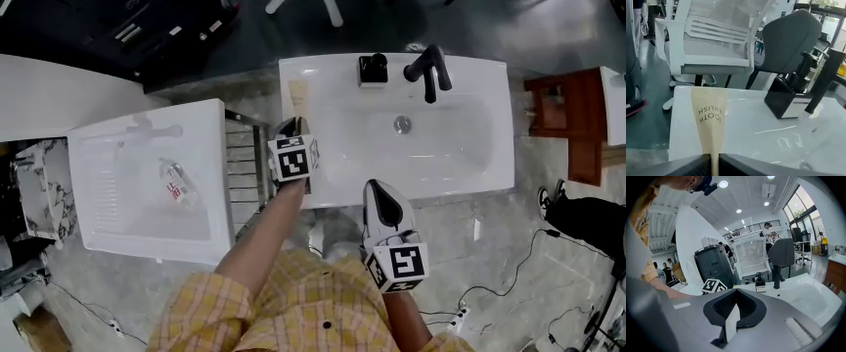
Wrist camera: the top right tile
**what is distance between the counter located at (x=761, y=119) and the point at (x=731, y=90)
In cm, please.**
8.9

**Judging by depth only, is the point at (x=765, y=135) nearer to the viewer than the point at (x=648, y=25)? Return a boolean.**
True

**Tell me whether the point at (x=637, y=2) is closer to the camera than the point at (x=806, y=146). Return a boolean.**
False

